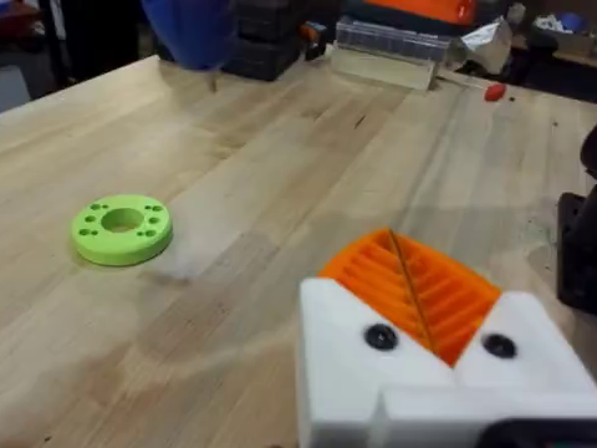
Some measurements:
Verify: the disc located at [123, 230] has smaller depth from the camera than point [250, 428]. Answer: no
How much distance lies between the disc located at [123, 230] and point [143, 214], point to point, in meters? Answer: 0.03 m
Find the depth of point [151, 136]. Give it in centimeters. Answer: 59 cm or so.
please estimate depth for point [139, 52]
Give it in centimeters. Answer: I'd say 244 cm.
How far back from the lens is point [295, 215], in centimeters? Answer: Point [295, 215] sits about 48 cm away.
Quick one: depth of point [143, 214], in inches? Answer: Somewhere near 17 in.
